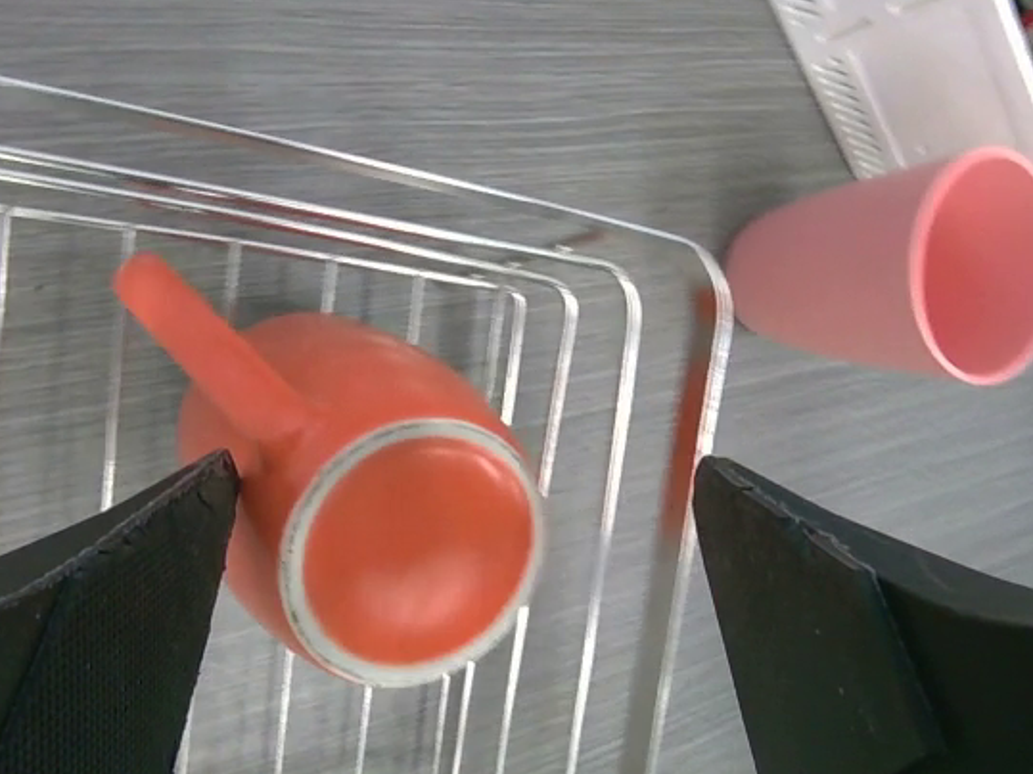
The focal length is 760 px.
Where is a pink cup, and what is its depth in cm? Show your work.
Position in the image: (972, 280)
Endpoints: (875, 178), (928, 372)
Apparent size = √((928 − 875)² + (372 − 178)²) = 201 px
Physical size ≈ 7.0 cm
Depth = focal length × physical size ÷ apparent size = 760 × 7.0 ÷ 201 = 26.5 cm
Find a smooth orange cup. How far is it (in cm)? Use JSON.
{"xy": [388, 541], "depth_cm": 14.8}
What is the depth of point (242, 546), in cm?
15.8
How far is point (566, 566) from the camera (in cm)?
31.7
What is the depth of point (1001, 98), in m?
0.283
